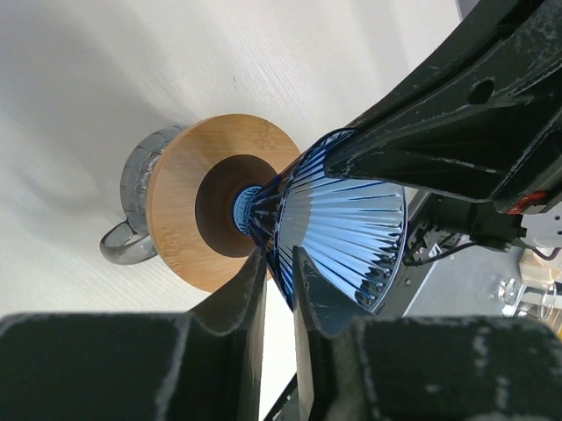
Tell me the along-axis distance from the gripper's tips to the dripper at x=347, y=224.
A) 0.071 m
B) 0.038 m
B)
Would lining up on the dripper at x=347, y=224 mean heading right?
A) Yes
B) No
A)
